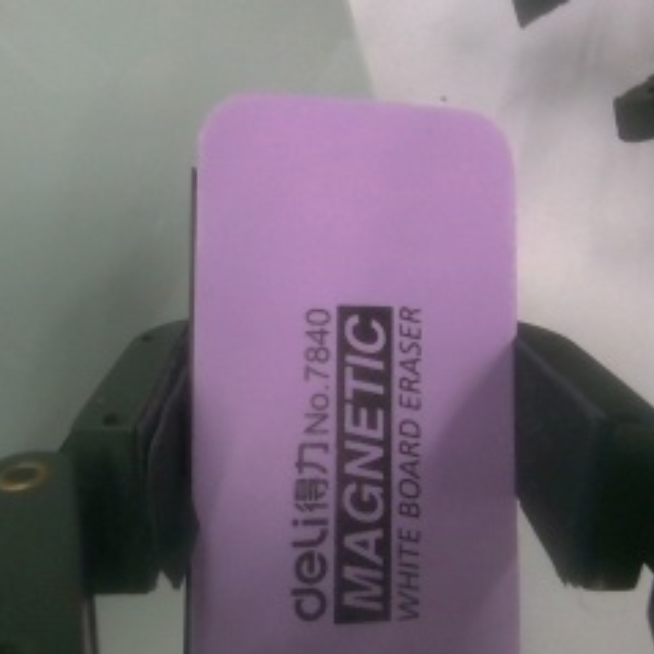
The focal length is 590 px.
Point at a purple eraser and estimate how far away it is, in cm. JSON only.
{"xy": [354, 321], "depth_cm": 7.8}
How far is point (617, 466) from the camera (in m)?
0.067
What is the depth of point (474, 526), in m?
0.076
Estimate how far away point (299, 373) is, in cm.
7.6
